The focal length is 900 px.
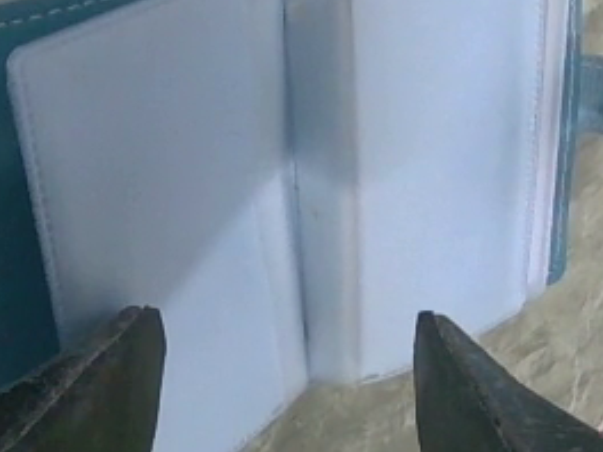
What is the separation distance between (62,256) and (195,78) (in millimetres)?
39

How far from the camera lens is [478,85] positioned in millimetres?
189

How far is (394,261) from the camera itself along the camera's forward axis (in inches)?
7.64

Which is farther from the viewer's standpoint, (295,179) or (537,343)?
(537,343)

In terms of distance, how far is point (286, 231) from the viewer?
7.34 inches

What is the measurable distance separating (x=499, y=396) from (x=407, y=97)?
0.292 ft

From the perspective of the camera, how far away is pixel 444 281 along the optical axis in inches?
8.07

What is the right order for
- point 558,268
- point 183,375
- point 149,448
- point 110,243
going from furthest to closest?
point 558,268, point 183,375, point 110,243, point 149,448

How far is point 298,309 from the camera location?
0.197 meters

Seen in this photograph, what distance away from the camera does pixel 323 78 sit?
172 millimetres

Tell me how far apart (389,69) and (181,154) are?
0.144ft

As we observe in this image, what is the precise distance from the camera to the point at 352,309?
19.4 centimetres

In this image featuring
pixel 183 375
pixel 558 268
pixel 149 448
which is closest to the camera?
pixel 149 448

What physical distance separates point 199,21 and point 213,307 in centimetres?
5.7

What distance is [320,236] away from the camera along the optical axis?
188mm

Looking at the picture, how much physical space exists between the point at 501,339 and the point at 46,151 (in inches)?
5.82

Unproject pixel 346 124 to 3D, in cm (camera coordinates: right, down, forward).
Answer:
(0.9, -2.0, 17.5)

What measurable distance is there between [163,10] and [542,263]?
0.122m

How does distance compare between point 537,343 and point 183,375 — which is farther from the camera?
point 537,343

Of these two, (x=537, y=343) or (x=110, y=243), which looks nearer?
(x=110, y=243)

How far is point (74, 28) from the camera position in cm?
14.4

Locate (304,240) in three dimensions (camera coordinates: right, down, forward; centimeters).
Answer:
(0.1, 0.3, 19.0)

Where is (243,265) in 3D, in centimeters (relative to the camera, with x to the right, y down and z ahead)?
(-1.2, 0.8, 18.2)
